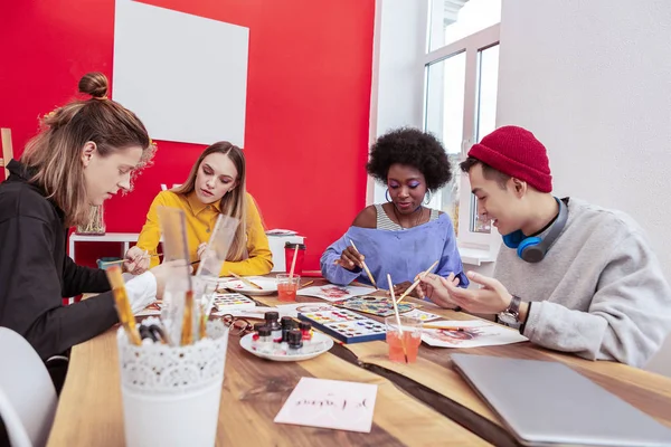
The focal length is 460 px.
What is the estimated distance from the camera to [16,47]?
259cm

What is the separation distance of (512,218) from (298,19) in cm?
270

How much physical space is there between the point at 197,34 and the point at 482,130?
2065mm

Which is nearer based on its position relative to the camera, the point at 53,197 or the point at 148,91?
the point at 53,197

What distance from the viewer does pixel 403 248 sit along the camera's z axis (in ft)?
7.18

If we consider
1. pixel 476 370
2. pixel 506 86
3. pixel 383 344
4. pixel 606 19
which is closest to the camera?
pixel 476 370

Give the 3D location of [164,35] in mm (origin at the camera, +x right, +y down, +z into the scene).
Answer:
(-1092, -1207, 2922)

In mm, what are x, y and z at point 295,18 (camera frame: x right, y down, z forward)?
(-300, -1551, 3447)

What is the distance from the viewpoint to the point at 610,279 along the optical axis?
3.90 feet

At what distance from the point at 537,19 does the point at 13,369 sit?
2843 mm

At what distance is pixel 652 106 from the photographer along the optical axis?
2.01 m

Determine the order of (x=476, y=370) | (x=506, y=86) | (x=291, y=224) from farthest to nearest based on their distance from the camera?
(x=291, y=224) → (x=506, y=86) → (x=476, y=370)

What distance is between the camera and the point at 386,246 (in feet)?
7.20

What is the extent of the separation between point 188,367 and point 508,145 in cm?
113

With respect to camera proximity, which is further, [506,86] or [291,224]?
[291,224]

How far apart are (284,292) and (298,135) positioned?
84.6 inches

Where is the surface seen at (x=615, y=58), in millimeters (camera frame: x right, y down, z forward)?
(1330, -783, 2166)

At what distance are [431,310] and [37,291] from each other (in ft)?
3.63

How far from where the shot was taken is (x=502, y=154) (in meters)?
1.34

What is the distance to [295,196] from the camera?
137 inches

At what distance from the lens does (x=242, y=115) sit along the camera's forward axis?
10.6ft

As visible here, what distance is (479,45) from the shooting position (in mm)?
3230

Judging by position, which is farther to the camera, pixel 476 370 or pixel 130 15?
pixel 130 15
